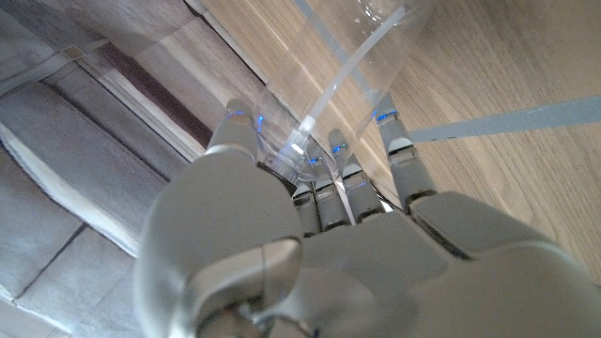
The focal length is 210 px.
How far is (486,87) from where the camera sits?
0.16 metres

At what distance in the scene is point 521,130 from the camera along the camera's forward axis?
0.536ft

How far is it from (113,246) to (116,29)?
373mm

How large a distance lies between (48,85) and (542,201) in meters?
0.66

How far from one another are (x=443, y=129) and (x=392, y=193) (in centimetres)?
25.4

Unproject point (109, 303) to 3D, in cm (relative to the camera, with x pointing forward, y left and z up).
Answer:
(35.3, 31.6, -19.9)

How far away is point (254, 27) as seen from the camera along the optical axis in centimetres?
35.9

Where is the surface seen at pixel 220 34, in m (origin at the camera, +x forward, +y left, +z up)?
(0.464, 0.170, 0.288)

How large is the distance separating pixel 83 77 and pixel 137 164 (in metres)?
0.16

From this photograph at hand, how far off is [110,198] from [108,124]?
115 millimetres

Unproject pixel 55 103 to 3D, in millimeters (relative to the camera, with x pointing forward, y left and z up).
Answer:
(329, 379, 104)

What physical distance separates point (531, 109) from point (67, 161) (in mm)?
556

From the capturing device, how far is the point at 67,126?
33.1 cm

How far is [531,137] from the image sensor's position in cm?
16.1

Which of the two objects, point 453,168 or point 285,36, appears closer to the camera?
point 453,168

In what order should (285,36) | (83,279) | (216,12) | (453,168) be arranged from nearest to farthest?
(453,168) < (285,36) < (83,279) < (216,12)

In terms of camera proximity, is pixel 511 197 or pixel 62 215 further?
pixel 62 215

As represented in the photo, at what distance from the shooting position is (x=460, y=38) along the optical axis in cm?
14.8

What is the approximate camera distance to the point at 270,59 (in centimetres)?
40.6

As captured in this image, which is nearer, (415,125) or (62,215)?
(415,125)

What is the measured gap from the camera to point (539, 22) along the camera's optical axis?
11.5 cm

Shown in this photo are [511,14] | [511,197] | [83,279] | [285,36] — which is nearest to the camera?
[511,14]

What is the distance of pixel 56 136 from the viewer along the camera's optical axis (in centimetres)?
32.5
